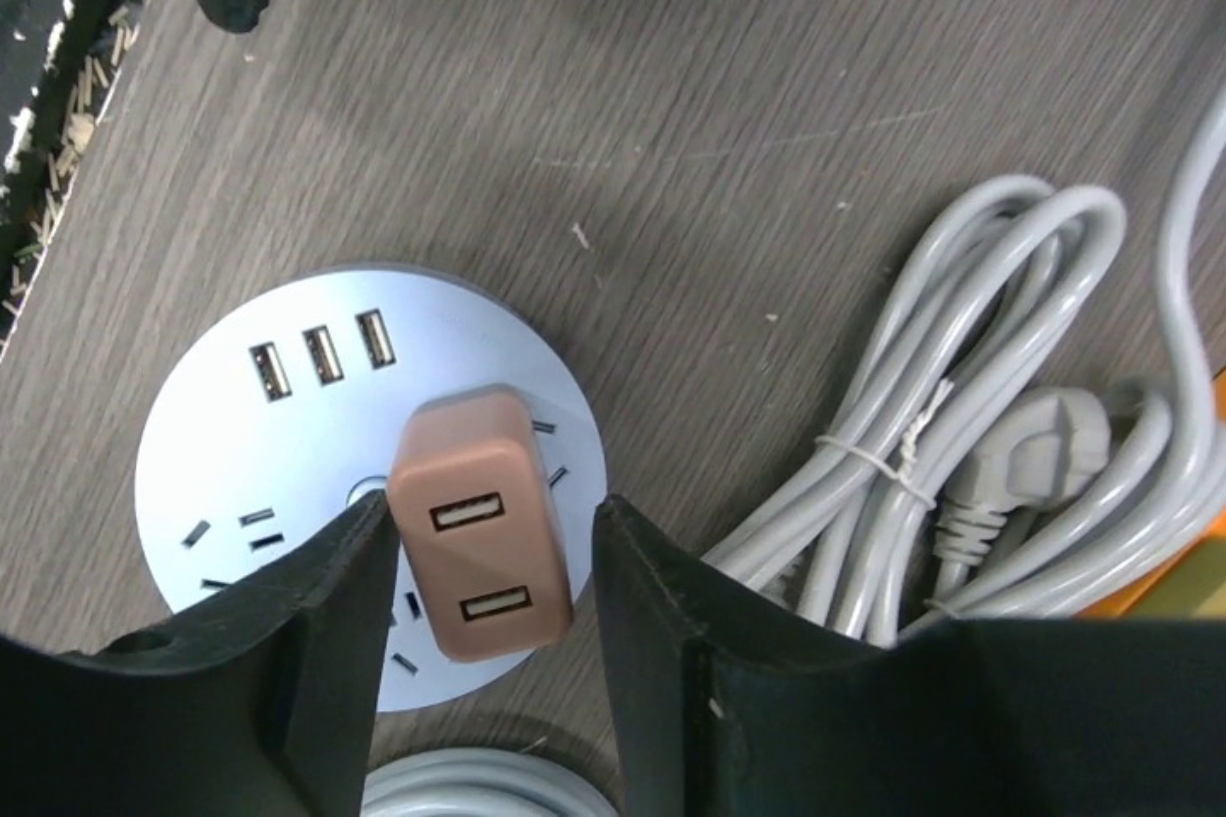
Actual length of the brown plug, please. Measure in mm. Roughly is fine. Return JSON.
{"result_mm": 52}

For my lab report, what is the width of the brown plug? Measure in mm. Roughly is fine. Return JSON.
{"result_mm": 26}

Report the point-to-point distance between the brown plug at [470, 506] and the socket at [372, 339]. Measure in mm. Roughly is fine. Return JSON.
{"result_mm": 55}

